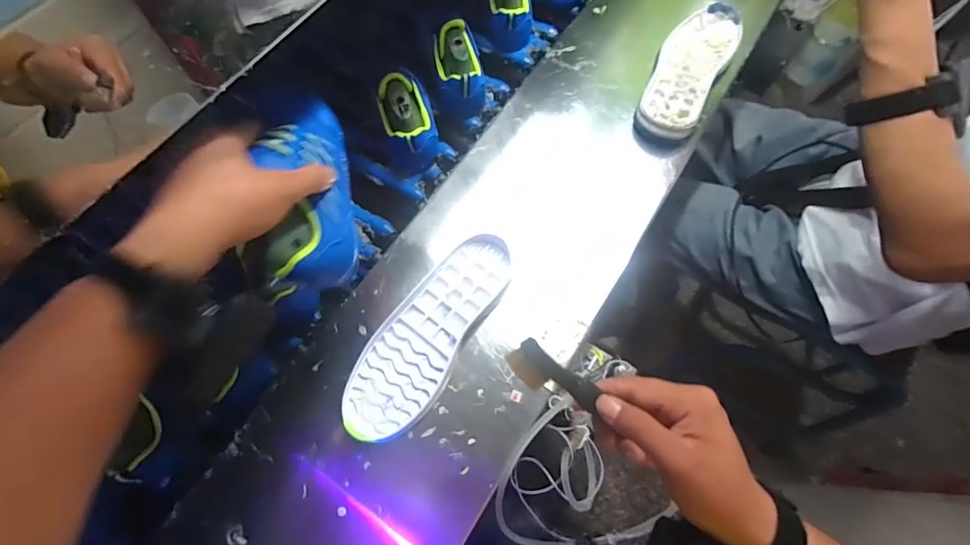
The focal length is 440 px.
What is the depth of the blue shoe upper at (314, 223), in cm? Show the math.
Edge pixels: (297, 103), (321, 290)
True span ≈ 15.8 cm
Span in pixels = √((321 − 297)² + (290 − 103)²) = 189 px
Distance from the camera = focal length × true span / span in pixels = 440 × 15.8 / 189 = 36.8 cm
